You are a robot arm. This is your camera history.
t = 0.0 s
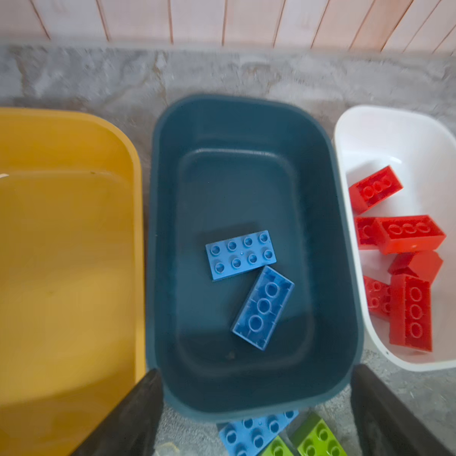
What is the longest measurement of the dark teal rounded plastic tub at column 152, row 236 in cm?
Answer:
24
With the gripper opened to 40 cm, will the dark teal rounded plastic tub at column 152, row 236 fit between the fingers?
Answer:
Yes.
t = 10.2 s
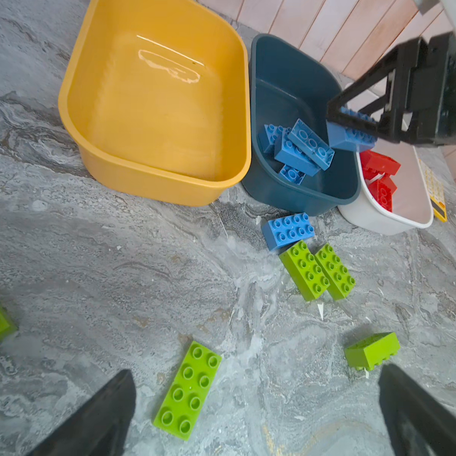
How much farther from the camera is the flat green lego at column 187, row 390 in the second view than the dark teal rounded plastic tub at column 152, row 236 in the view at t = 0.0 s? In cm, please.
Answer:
3
